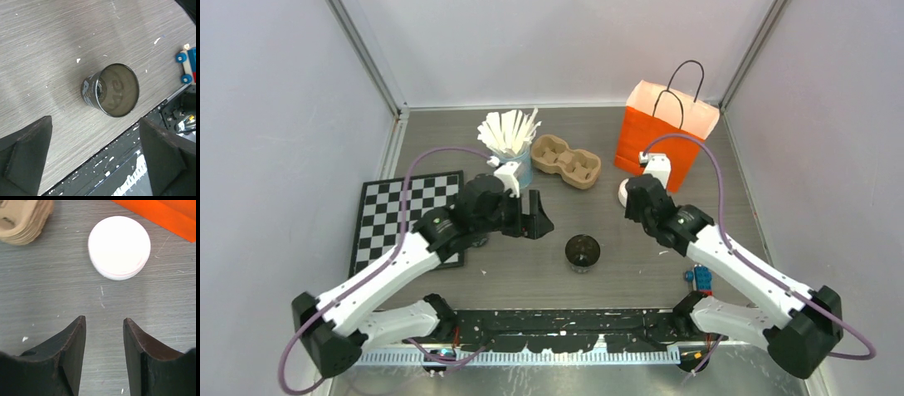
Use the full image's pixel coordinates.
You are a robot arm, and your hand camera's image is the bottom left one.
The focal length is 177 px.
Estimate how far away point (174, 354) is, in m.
0.08
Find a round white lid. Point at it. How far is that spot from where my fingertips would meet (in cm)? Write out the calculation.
Where the fingertips would meet: pixel (103, 321), depth ≈ 14.9 cm
Round white lid: pixel (119, 247), depth ≈ 25.9 cm
Forward = object depth - fingertip depth = 25.9 - 14.9 = 11.0 cm
Right of the fingertips ≈ 2.0 cm
Down from the fingertips ≈ -9.6 cm
Distance = √(forward² + right² + down²) = √(11.0² + 2.0² + (-9.6)²) = 14.7 cm
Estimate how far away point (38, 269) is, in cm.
30.2
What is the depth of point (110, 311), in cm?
29.9
